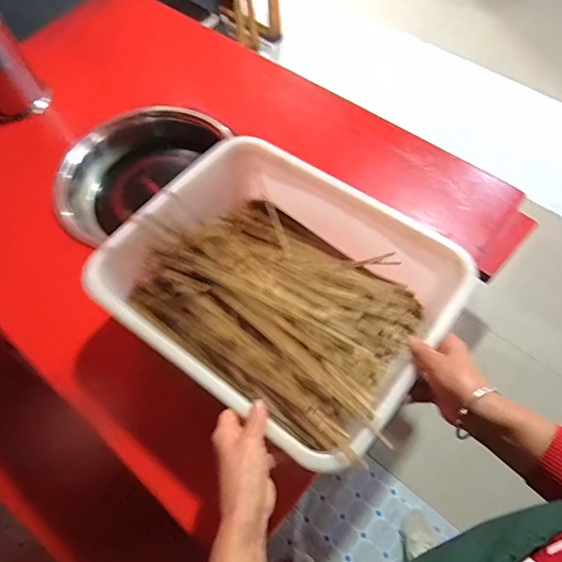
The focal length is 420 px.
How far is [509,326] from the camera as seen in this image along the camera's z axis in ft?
4.48

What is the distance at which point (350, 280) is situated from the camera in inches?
24.65

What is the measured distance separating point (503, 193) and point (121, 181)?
73.7 cm

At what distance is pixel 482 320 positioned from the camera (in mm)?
1387

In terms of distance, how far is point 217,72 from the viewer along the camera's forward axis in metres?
1.00

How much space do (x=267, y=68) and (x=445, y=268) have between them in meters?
0.65

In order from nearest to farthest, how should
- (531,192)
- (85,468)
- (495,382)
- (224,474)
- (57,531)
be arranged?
(224,474)
(57,531)
(85,468)
(495,382)
(531,192)

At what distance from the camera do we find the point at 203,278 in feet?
1.91

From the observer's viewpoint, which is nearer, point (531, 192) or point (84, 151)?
point (84, 151)

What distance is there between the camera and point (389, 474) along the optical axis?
1.20m

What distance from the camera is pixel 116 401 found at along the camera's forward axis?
638 mm

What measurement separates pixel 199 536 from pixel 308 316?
12.71 inches

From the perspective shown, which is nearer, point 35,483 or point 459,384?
point 459,384

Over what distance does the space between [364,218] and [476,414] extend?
13.03 inches

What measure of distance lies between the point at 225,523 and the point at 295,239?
1.421 ft

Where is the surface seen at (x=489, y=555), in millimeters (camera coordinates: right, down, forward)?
(120, 159, 235)

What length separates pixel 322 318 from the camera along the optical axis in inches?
21.96

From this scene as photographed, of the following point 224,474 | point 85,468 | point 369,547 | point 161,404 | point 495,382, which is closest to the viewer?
point 224,474

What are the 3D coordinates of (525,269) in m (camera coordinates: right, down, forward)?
(0.874, -0.041, 1.483)

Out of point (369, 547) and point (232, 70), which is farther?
point (369, 547)

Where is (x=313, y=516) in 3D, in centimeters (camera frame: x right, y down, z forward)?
(9.2, 66.3, 116.4)

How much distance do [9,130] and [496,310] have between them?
4.737ft

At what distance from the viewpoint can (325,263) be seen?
0.67m
